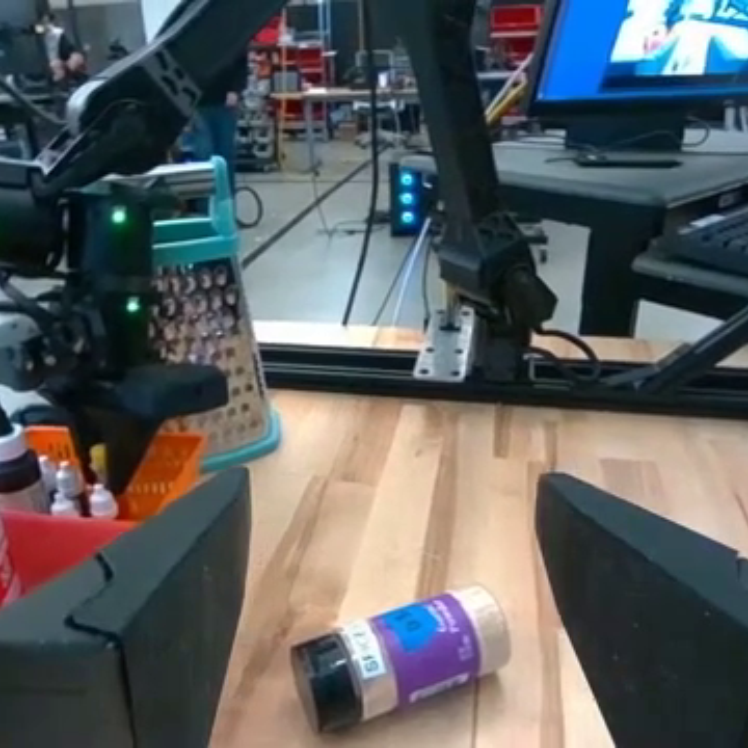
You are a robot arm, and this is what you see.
For the fingers to line up with the small bottle at [104, 501], the hand should shift 17.1 cm left.
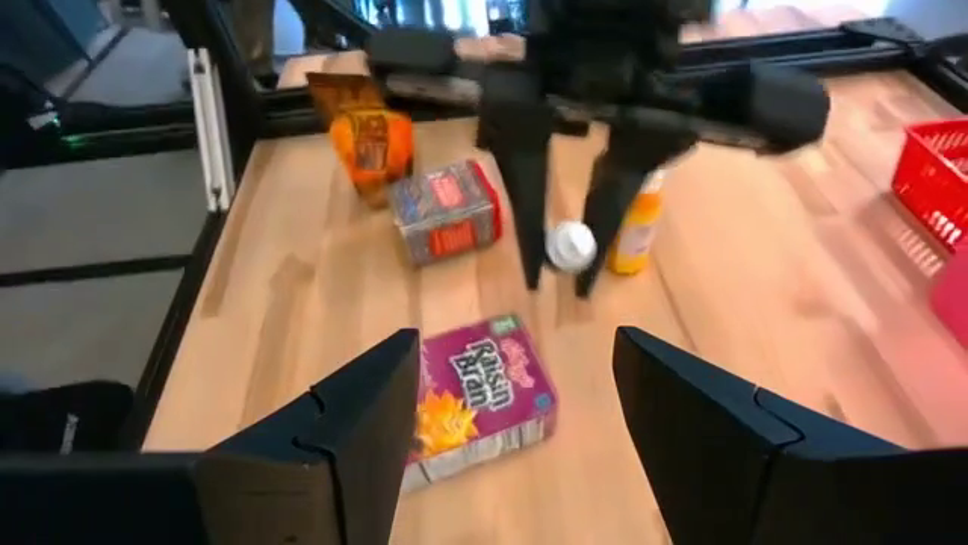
For the fingers to line up with the white cap at [569, 244], the hand should shift 2.2 cm right.
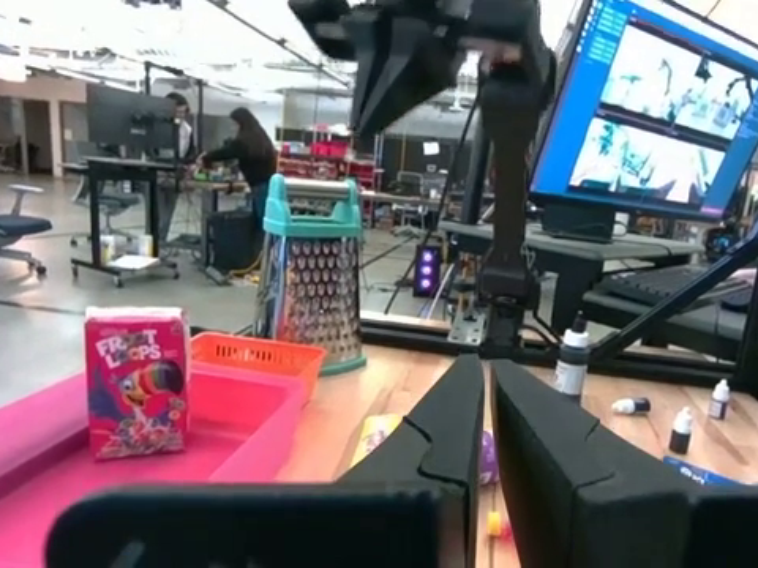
For the fingers to line up with the pink tray bin at [16, 470], the hand should shift 31.8 cm left.
